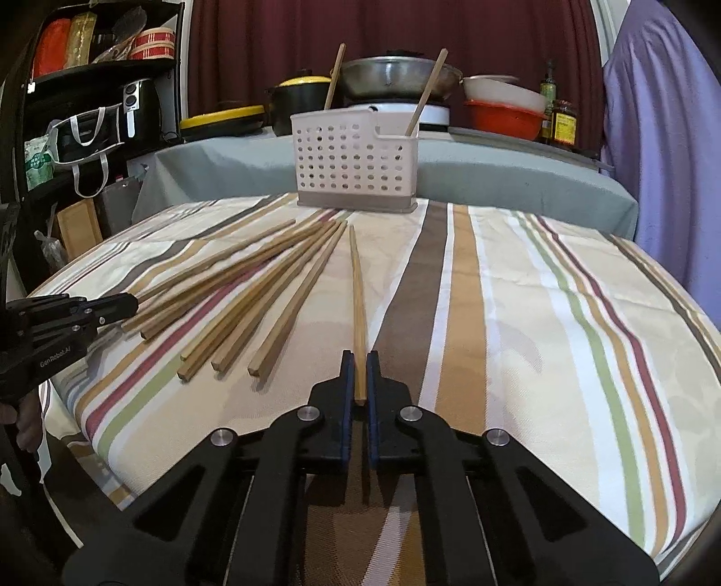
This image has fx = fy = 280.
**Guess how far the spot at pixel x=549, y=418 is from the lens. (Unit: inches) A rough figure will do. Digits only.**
4

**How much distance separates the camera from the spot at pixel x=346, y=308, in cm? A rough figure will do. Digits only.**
18

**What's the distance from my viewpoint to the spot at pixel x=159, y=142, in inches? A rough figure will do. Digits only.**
33

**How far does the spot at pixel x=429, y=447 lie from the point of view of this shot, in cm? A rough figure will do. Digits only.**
6

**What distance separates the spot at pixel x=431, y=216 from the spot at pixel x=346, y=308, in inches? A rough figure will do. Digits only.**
9

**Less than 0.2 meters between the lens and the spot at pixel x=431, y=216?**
no

